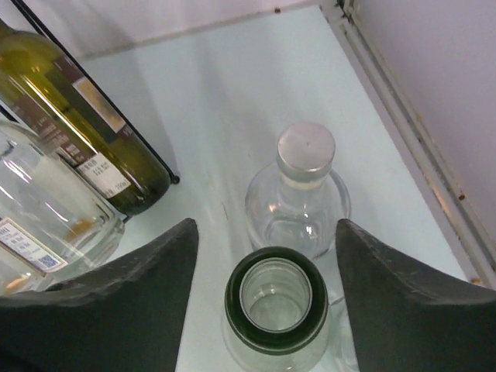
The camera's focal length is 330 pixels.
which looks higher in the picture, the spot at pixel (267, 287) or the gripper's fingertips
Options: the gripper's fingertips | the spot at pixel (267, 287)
the gripper's fingertips
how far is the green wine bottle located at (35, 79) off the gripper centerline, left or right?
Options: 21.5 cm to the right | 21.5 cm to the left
21.5 cm to the left
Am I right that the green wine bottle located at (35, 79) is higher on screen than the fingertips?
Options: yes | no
yes
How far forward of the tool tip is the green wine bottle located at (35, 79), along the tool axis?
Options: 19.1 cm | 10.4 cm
19.1 cm
